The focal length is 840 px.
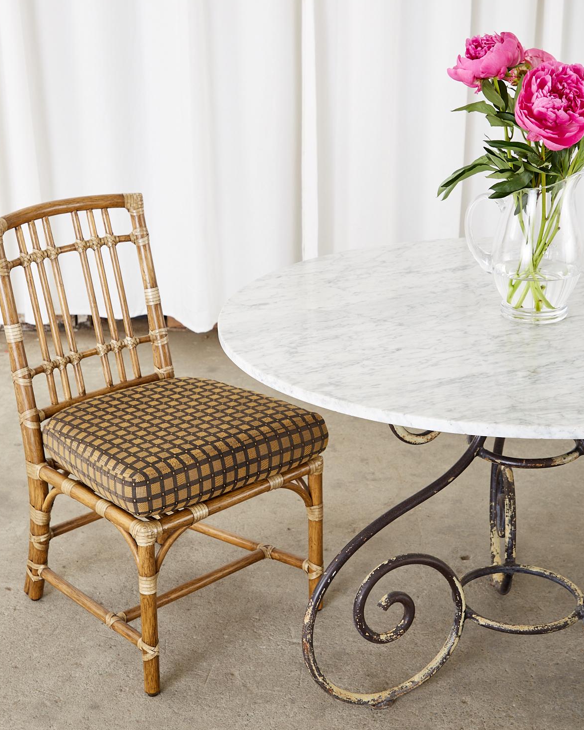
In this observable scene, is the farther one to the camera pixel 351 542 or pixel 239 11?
pixel 239 11

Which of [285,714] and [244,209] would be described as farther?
[244,209]

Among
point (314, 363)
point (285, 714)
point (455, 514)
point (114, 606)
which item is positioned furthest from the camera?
point (455, 514)

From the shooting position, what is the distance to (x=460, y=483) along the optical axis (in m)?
2.37

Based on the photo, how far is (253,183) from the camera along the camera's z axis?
3.28 meters

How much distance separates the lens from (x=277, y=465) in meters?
1.59

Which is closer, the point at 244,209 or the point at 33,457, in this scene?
the point at 33,457

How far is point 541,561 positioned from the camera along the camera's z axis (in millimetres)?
1994

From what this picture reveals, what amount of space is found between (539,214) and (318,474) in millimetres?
677

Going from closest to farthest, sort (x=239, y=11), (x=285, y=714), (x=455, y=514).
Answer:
(x=285, y=714) < (x=455, y=514) < (x=239, y=11)

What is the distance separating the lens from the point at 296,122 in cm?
326

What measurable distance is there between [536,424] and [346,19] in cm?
247

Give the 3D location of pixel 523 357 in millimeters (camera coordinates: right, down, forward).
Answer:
(356, -11, 1286)

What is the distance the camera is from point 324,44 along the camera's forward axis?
317 centimetres

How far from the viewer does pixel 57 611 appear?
1.83 metres

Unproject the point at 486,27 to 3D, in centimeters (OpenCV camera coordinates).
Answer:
(75, -130, 323)

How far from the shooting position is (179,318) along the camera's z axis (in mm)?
3407

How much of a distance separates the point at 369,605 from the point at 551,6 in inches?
94.5

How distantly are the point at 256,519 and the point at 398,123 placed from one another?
1808mm

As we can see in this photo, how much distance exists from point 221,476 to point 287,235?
1.97 m

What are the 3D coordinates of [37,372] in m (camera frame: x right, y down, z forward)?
(-0.52, 0.02, 1.72)

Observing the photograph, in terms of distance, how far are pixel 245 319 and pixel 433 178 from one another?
78.8 inches

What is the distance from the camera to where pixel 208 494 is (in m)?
1.50
